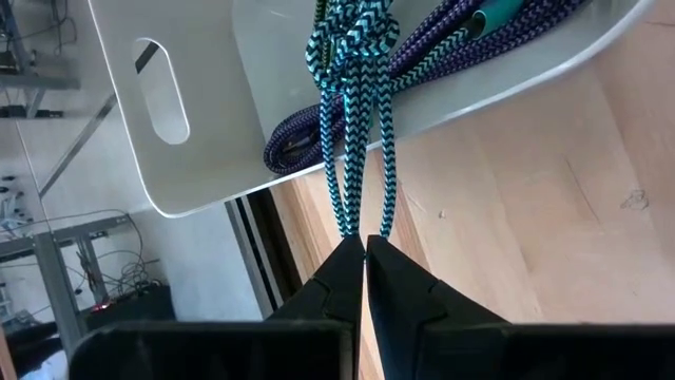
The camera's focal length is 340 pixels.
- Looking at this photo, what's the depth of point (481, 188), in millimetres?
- 148 millimetres
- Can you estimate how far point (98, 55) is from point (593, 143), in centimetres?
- 301.0 centimetres
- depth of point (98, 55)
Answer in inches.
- 92.9 inches
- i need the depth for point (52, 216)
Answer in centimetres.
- 357.1 centimetres
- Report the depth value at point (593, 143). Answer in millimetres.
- 121 millimetres
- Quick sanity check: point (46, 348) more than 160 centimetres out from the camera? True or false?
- True
